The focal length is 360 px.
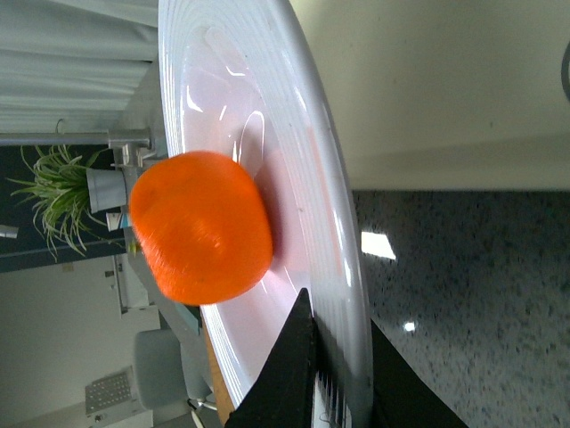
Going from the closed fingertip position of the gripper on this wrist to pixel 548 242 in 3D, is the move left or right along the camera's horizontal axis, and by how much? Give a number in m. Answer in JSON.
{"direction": "right", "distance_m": 0.096}

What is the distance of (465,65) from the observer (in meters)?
0.155

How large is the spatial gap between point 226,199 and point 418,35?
0.409ft

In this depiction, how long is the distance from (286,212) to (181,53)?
0.296 feet

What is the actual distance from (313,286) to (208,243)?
70mm

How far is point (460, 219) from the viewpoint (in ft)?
0.562

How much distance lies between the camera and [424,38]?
171 millimetres

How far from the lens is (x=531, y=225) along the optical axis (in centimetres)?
14.3

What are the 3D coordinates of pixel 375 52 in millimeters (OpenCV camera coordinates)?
(51, -94, 199)

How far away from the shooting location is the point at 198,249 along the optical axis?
0.460 feet

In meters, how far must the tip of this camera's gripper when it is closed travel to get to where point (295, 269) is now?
0.055

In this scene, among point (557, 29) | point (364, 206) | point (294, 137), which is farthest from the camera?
point (364, 206)

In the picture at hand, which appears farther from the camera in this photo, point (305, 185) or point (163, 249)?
point (163, 249)

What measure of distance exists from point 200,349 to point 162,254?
59.2 cm

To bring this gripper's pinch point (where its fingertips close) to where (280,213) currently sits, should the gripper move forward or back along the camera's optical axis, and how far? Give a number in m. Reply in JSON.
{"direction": "forward", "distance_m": 0.055}

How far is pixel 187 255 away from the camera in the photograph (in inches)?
5.49

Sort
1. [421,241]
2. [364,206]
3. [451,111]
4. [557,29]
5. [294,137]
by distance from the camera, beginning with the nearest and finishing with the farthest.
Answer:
[294,137] → [557,29] → [451,111] → [421,241] → [364,206]

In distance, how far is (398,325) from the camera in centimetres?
21.7

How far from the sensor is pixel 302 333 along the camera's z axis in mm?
79

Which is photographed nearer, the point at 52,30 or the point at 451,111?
the point at 451,111

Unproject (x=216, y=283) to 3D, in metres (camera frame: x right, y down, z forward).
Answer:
(-0.028, 0.026, 0.144)

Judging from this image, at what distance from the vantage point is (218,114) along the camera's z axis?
179 mm

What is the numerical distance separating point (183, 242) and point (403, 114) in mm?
131

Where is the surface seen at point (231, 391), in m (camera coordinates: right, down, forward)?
(-0.032, 0.101, 0.206)

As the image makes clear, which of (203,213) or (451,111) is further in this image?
(451,111)

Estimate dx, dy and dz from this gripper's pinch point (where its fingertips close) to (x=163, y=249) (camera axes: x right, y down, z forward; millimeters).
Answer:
(-56, -10, 39)

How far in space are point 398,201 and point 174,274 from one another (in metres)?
0.130
